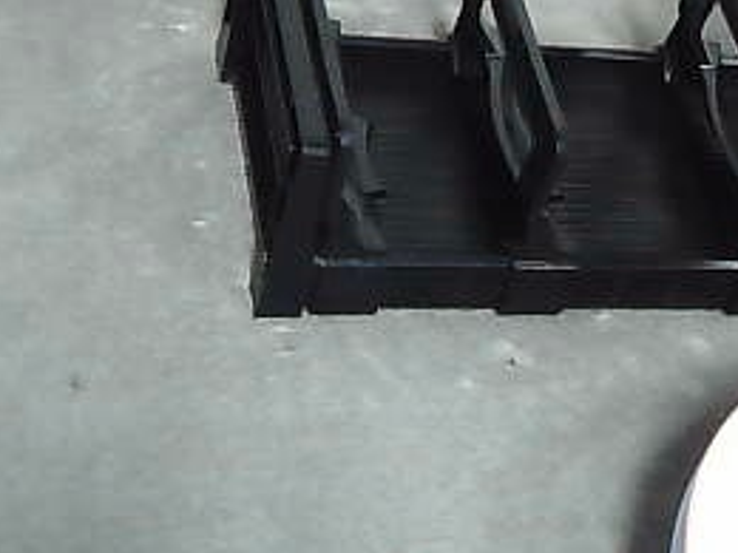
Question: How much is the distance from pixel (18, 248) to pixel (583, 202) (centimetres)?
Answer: About 19.8 centimetres.

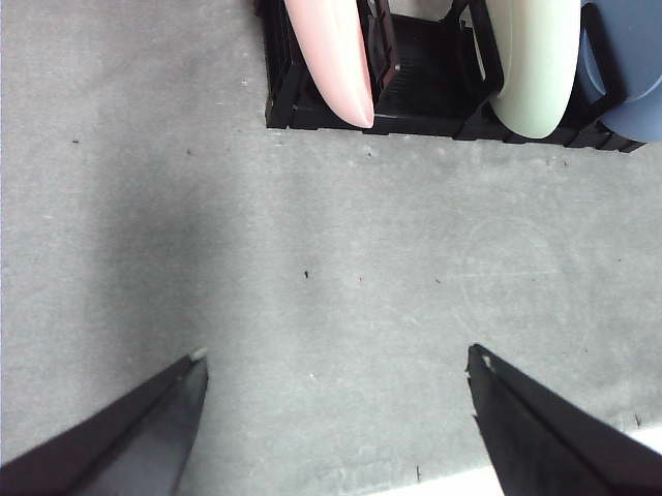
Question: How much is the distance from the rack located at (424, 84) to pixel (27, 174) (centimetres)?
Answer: About 31.6 centimetres.

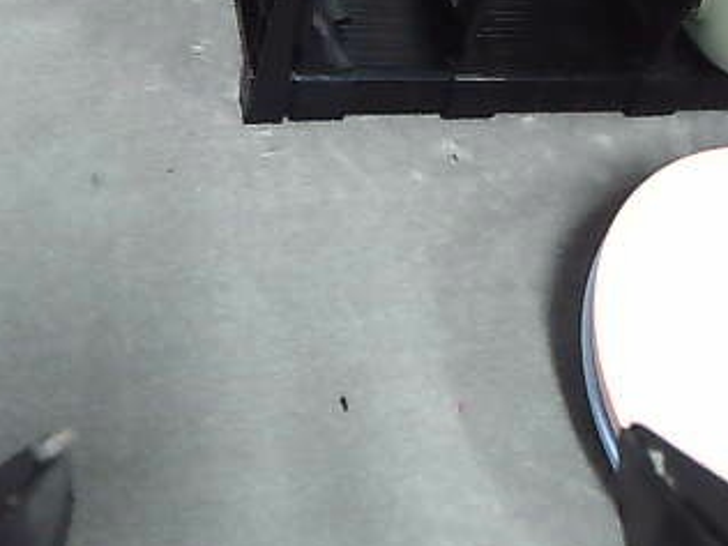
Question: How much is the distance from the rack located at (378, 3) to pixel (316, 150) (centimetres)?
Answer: About 8.4 centimetres.

